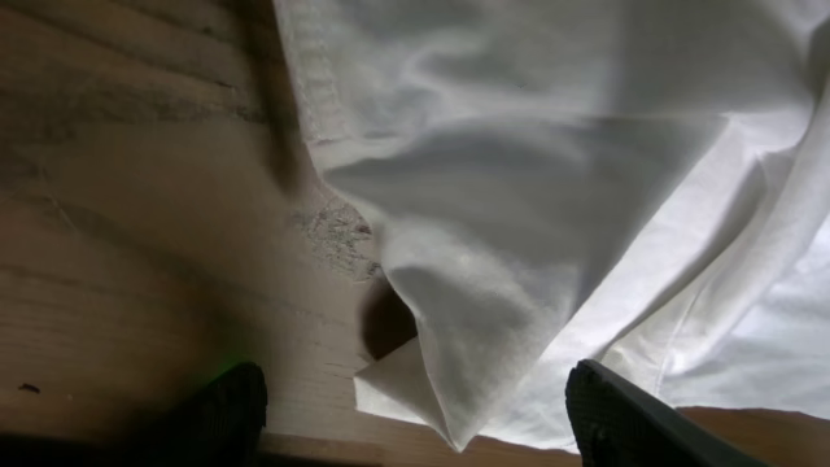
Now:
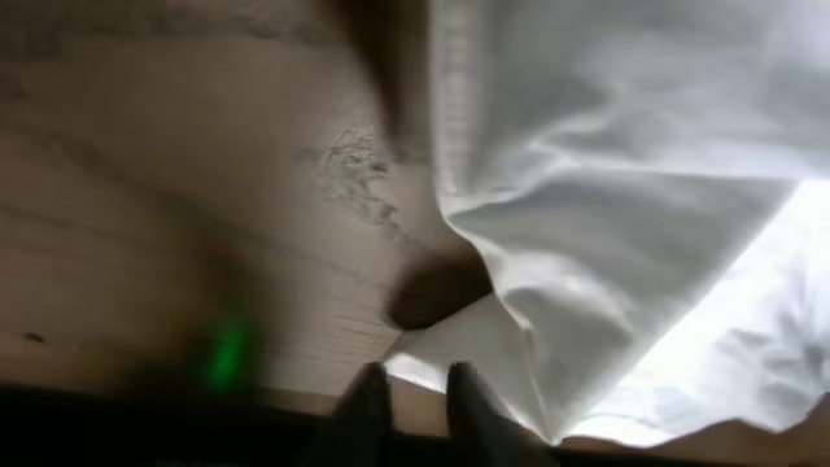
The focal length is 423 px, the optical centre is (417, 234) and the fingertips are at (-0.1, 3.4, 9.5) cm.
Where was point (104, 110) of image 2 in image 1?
[111, 184]
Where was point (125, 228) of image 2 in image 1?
[124, 286]
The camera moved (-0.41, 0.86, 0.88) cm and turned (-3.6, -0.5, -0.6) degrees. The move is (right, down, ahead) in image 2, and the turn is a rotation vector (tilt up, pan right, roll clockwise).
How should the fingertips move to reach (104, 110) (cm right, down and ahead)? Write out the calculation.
Same point in image 1: (111, 184)
Lens distortion: small
Without the rotation = (111, 184) rotated by (3.6, 0.5, 0.6) degrees = (114, 154)
Parallax in y = 154 − 110 = 44 px
Pixels from centre = 154 − 234 = -80 px
Depth = (focal length × move down − pixels from centre × move ahead) / parallax = (423 × 0.86 − (-80) × 0.88) / 44 = (363.78 − (-70.4)) / 44 = 434.18 / 44 = 9.9 cm
Right of the camera = (x − centre x) × depth / focal length = (104 − 417) × 9.9 / 423 = -7.3 cm
Down from the camera = (y − centre y) × depth / focal length = (110 − 234) × 9.9 / 423 = -2.9 cm
From the fingertips = (right, down, depth) − fingertips = (-7.3, -2.9, 9.9) − (-0.1, 3.4, 9.5) = (-7.2, -6.3, 0.4) cm
Between the fingers? no
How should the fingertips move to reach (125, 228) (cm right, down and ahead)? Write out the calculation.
Same point in image 1: (124, 286)
Lens distortion: small
Without the rotation = (124, 286) rotated by (3.6, 0.5, 0.6) degrees = (131, 256)
Parallax in y = 256 − 228 = 28 px
Pixels from centre = 256 − 234 = 22 px
Depth = (focal length × move down − pixels from centre × move ahead) / parallax = (423 × 0.86 − 22 × 0.88) / 28 = (363.78 − 19.36) / 28 = 344.42 / 28 = 12.3 cm
Right of the camera = (x − centre x) × depth / focal length = (125 − 417) × 12.3 / 423 = -8.5 cm
Down from the camera = (y − centre y) × depth / focal length = (228 − 234) × 12.3 / 423 = -0.2 cm
From the fingertips = (right, down, depth) − fingertips = (-8.5, -0.2, 12.3) − (-0.1, 3.4, 9.5) = (-8.4, -3.6, 2.8) cm
Between the fingers? no
